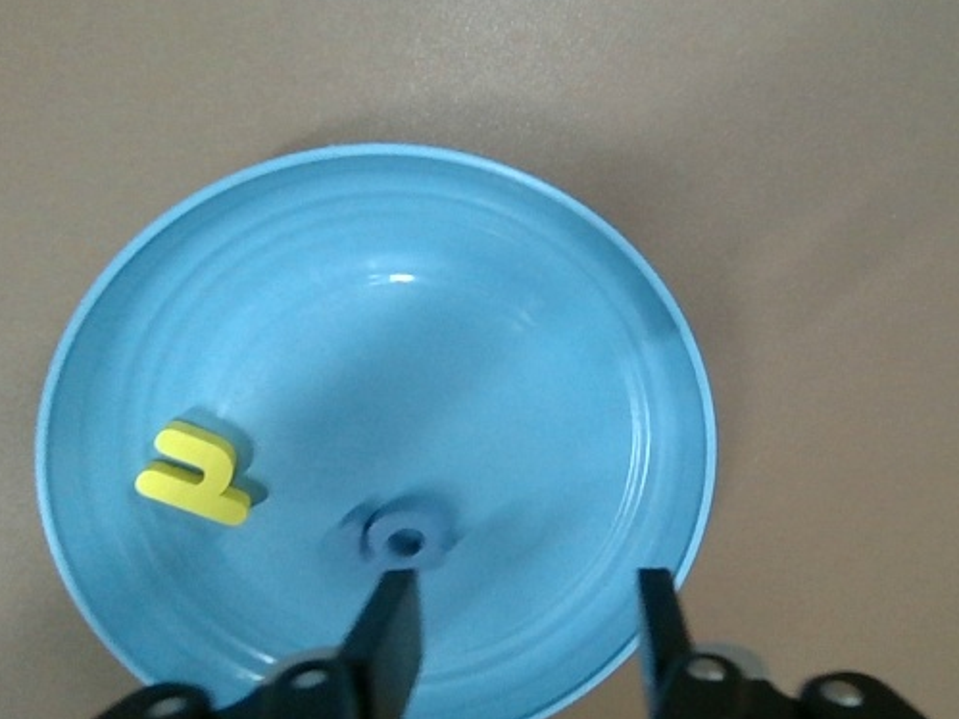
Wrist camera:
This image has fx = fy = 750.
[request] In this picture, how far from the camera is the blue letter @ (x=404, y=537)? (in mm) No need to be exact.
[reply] It's roughly 249 millimeters from the lens.
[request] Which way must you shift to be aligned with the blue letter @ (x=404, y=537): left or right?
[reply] For the blue letter @ (x=404, y=537), it's left.
